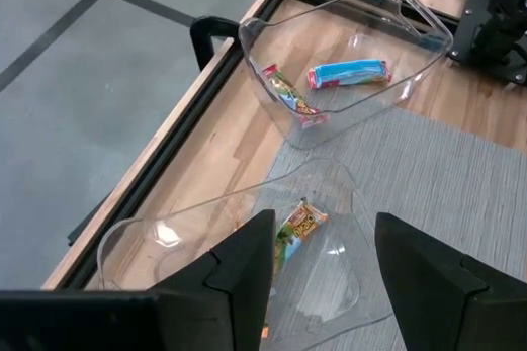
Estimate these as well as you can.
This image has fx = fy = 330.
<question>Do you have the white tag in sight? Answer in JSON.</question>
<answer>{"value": false}</answer>
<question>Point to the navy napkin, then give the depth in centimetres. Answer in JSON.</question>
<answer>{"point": null, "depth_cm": null}</answer>
